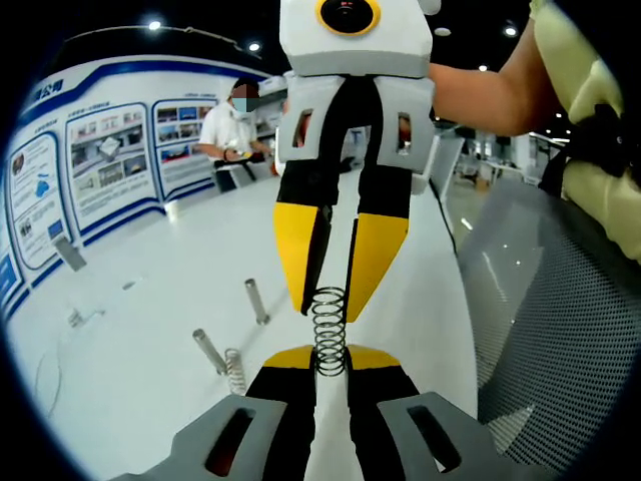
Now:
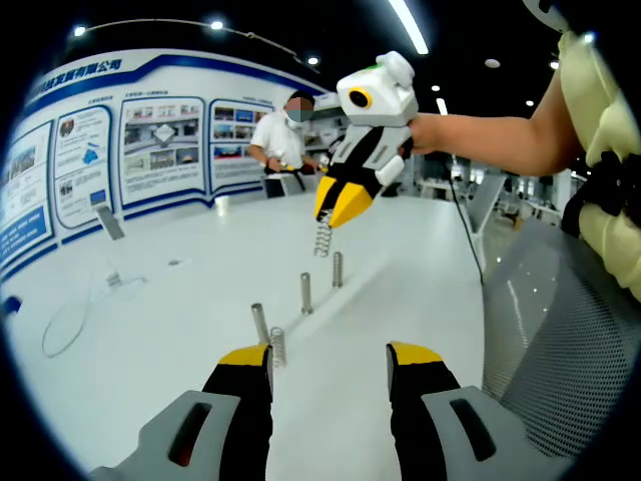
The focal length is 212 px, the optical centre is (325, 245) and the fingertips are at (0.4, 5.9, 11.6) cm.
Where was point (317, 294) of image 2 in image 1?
[272, 296]
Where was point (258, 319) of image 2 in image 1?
[205, 346]
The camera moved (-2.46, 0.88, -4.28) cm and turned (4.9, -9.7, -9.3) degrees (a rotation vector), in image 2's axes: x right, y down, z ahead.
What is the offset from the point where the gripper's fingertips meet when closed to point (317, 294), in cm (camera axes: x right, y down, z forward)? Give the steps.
Match in image 1: (272, 296)
Lens distortion: too large to triangulate
Estimated depth ≈ 32.3 cm
Right of the camera = (x - centre x) · depth / focal length = (317 - 325) · 32.3 / 212 = -1.2 cm
Down from the camera = (y - centre y) · depth / focal length = (294 - 245) · 32.3 / 212 = 7.5 cm
Offset = (right, down, depth) - fingertips = (-1.2, 7.5, 32.3) - (0.4, 5.9, 11.6) = (-1.6, 1.6, 20.7) cm
Between the fingers? no
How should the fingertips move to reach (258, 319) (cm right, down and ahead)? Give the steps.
Match in image 1: (205, 346)
Lens distortion: too large to triangulate
Estimated depth ≈ 19.7 cm
Right of the camera ≈ -6.7 cm
Down from the camera ≈ 7.4 cm
Offset = (right, down, depth) - fingertips = (-6.7, 7.4, 19.7) - (0.4, 5.9, 11.6) = (-7.1, 1.5, 8.1) cm
Between the fingers? no
